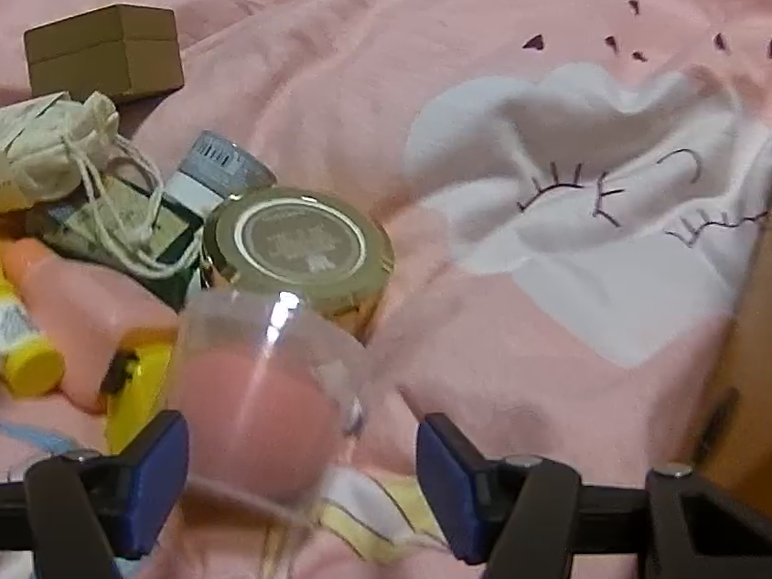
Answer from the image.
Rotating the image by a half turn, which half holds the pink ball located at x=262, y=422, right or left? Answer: Right
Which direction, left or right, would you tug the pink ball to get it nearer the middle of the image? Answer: Right
